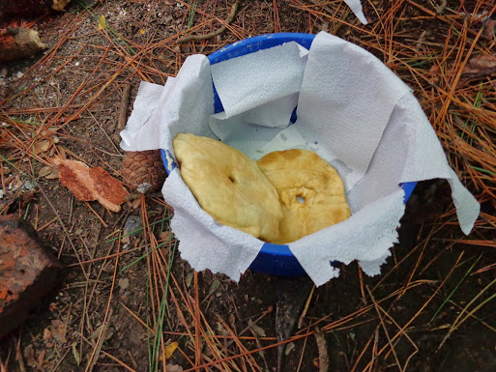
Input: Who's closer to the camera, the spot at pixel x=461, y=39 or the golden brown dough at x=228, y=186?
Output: golden brown dough at x=228, y=186
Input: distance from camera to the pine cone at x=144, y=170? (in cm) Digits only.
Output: 60.4
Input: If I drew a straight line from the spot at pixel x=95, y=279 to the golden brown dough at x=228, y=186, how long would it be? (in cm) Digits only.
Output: 18.9
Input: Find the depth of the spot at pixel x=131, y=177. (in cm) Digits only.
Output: 60.6
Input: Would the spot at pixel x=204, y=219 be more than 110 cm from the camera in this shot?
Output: No
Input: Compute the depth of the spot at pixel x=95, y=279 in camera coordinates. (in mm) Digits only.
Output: 590
